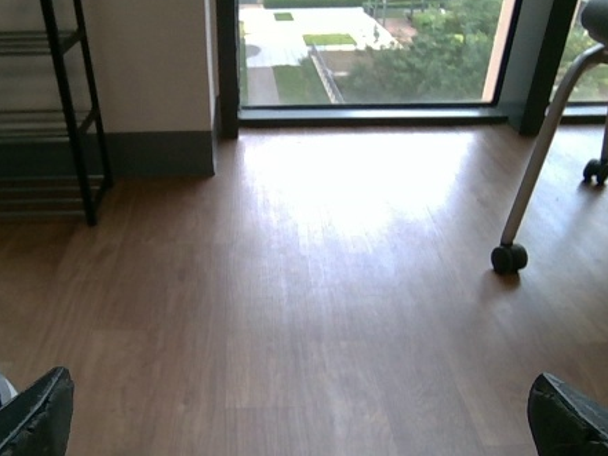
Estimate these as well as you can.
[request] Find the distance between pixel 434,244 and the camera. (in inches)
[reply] 44.6 inches
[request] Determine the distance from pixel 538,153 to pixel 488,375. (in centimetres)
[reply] 41.1 centimetres
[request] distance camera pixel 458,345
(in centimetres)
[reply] 86.7 centimetres
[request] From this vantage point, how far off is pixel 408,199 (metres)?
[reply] 1.315 metres
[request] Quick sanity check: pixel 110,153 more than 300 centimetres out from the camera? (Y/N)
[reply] N
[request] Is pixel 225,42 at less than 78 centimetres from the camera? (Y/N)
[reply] N
